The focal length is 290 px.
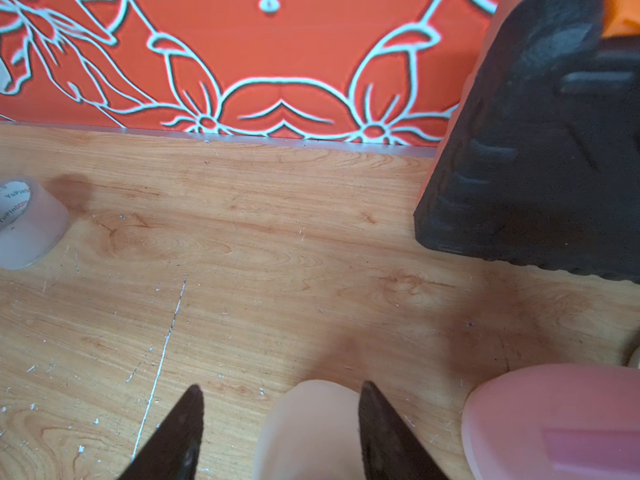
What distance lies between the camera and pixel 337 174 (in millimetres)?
336

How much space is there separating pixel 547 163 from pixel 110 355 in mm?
339

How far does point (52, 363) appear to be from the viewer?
233mm

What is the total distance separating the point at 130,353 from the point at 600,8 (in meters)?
0.34

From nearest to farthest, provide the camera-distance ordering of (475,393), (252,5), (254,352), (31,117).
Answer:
(475,393)
(254,352)
(252,5)
(31,117)

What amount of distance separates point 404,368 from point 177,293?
0.21 metres

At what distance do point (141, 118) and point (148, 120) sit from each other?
12 mm

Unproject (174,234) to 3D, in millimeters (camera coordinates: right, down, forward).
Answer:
(-164, -5, 300)

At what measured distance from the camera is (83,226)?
1.015ft

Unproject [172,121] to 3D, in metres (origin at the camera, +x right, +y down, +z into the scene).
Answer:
(-0.224, -0.167, 0.402)

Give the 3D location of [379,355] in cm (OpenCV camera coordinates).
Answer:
(4.5, 8.5, 23.7)

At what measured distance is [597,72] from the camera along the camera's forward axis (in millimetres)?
116

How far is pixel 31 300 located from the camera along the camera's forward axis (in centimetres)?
26.3

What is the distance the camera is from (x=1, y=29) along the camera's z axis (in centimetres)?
32.4

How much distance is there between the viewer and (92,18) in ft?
0.99

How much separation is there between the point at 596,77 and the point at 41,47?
55.8cm

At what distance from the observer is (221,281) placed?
0.27 meters

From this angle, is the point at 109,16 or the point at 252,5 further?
the point at 109,16

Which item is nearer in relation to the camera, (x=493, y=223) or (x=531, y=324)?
(x=493, y=223)

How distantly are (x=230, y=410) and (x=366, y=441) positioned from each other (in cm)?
16.4

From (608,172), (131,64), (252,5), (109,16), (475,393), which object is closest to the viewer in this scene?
(608,172)

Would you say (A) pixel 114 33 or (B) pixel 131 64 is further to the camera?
(B) pixel 131 64

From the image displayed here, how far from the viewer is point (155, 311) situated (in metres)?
0.26
